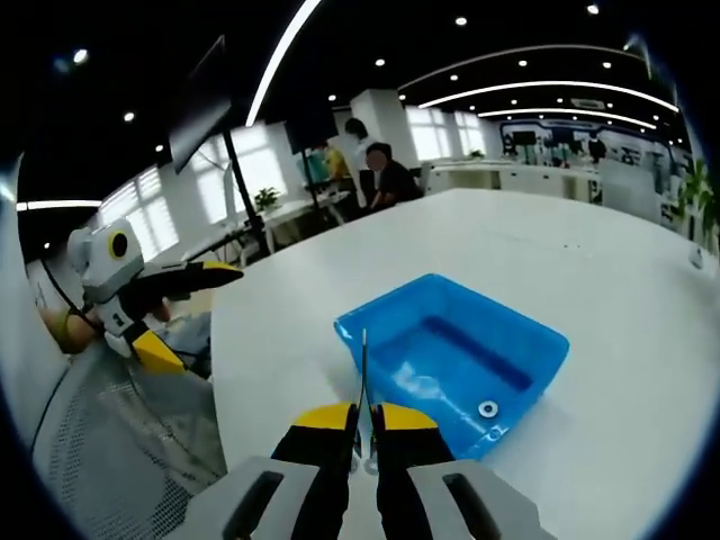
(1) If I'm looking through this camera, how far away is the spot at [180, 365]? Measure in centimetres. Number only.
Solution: 11.7
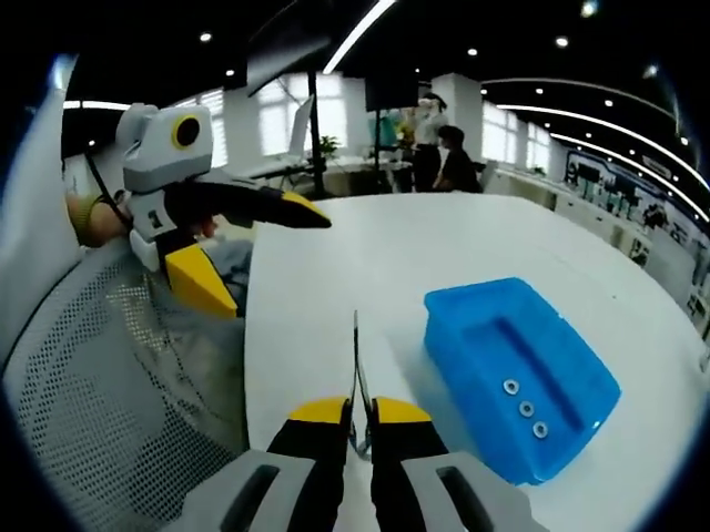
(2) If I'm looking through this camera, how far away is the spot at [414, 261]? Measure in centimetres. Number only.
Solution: 34.4
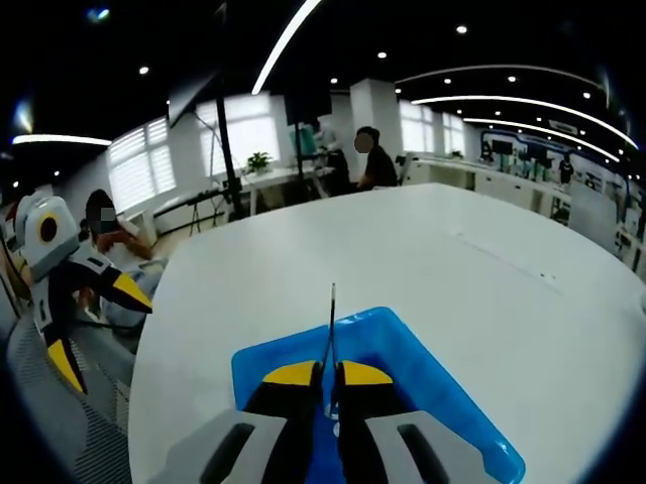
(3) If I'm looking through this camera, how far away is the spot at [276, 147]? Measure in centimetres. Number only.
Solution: 373.4
